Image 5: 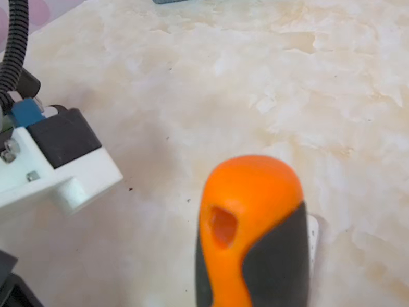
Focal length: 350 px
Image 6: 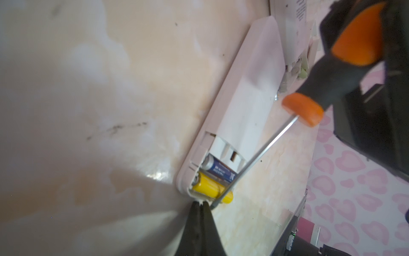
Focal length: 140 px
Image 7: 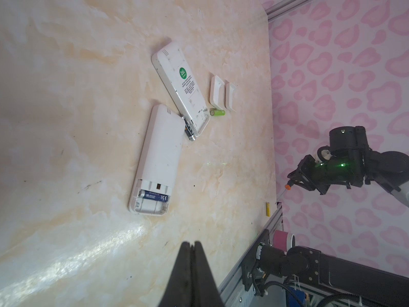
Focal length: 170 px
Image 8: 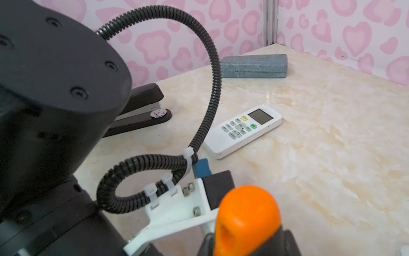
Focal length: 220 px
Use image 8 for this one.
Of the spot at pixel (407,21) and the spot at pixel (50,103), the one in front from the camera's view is the spot at pixel (50,103).
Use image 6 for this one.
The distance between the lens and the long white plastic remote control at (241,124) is 9.4 centimeters.
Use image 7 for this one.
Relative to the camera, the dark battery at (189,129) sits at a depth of 27.1 centimeters.
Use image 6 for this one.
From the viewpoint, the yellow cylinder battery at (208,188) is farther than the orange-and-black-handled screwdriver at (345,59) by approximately 2.6 centimeters.
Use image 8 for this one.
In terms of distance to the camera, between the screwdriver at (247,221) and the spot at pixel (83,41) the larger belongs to the spot at pixel (83,41).
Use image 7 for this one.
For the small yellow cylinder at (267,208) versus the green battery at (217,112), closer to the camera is the green battery.
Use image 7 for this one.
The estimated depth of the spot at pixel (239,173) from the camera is 43.1 centimeters.
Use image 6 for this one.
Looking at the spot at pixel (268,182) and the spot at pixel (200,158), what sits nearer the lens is the spot at pixel (200,158).
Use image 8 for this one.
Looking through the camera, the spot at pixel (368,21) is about 43.7 centimeters away.
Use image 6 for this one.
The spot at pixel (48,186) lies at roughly 4.6 centimeters from the camera.
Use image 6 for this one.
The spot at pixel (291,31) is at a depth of 12.8 centimeters.
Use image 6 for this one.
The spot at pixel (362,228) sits 50.4 centimeters from the camera.
